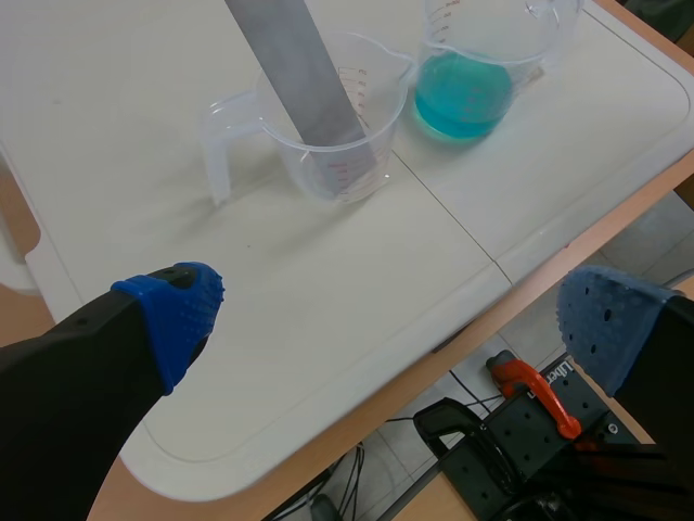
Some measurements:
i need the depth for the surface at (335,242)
32 centimetres.
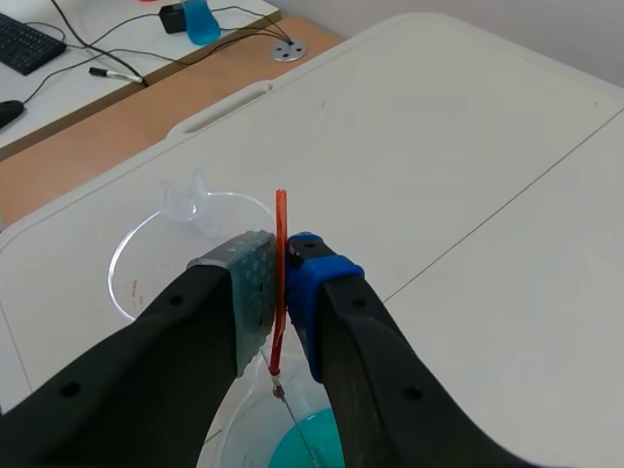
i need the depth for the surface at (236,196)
39 centimetres.
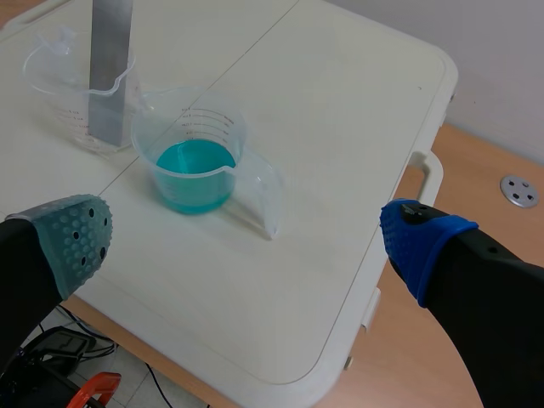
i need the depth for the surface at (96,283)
29 centimetres.
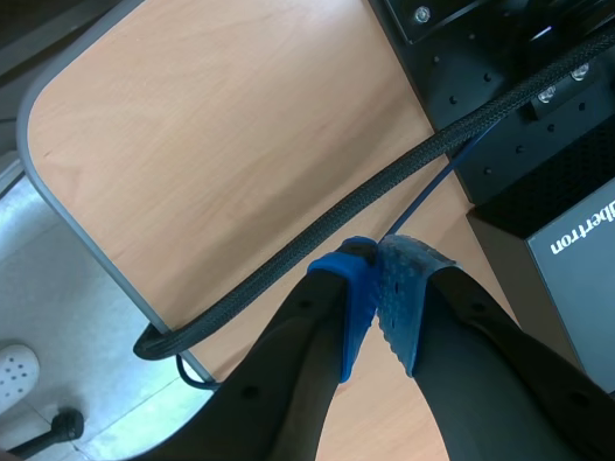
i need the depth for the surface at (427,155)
30 centimetres.
